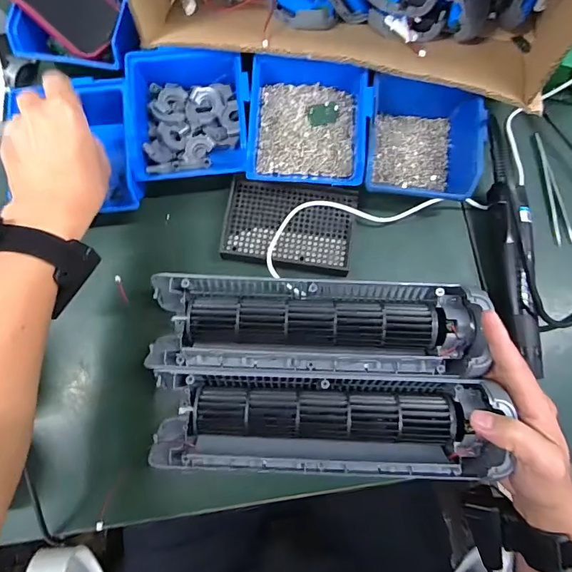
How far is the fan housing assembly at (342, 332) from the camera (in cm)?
39.7
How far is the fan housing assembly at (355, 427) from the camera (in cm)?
37.3
